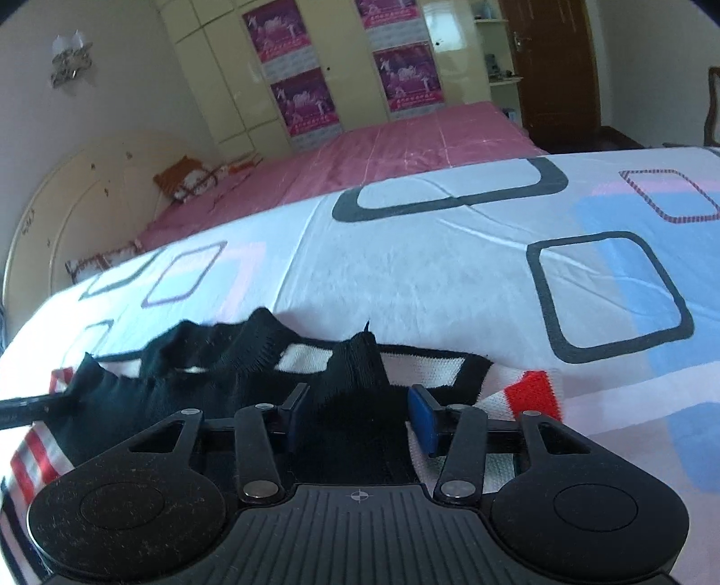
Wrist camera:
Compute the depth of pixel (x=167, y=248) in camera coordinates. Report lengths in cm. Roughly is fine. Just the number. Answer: 50
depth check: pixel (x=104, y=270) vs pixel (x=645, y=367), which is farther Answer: pixel (x=104, y=270)
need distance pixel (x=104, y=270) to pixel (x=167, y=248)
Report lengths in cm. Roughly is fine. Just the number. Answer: 92
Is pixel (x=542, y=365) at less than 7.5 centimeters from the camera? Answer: no
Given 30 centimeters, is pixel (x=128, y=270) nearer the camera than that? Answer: no
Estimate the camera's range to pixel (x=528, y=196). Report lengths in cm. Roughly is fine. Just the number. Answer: 28
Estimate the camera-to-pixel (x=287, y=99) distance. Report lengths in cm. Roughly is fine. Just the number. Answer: 201
